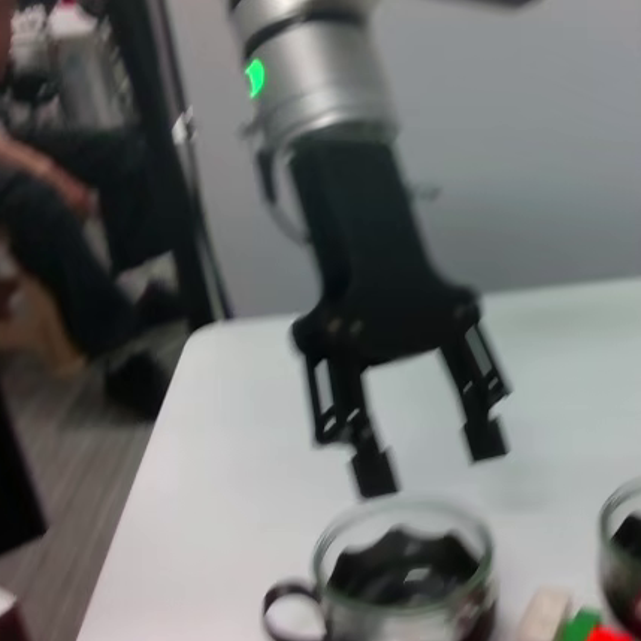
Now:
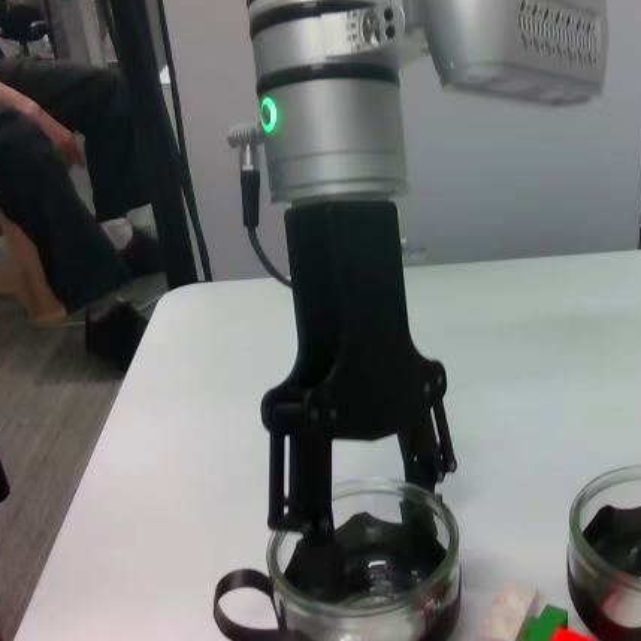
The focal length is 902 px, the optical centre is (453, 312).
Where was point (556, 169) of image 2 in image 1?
[567, 203]
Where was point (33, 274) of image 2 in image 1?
[51, 326]
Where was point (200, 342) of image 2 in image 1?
[232, 377]
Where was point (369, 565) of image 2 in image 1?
[407, 576]
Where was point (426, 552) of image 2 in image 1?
[461, 562]
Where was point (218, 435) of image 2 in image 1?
[255, 462]
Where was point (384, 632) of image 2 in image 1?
[426, 636]
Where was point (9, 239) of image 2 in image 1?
[27, 293]
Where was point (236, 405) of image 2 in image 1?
[271, 434]
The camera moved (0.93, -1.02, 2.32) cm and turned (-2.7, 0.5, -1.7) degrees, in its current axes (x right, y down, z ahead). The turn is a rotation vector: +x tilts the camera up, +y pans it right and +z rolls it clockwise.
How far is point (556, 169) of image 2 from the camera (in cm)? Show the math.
Match in image 1: (567, 203)
Lens distortion: small
Without the rotation = (567, 203) rotated by (2.7, -0.5, 1.7) degrees = (564, 163)
Parallax in x = 564 - 556 = 8 px, too small to triangulate
Depth ≈ 79.6 cm
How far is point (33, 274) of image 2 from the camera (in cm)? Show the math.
Match in image 1: (51, 326)
Lens distortion: small
Without the rotation = (51, 326) rotated by (2.7, -0.5, 1.7) degrees = (42, 271)
Parallax in x = 42 - 33 = 9 px, too small to triangulate
Depth ≈ 212.3 cm
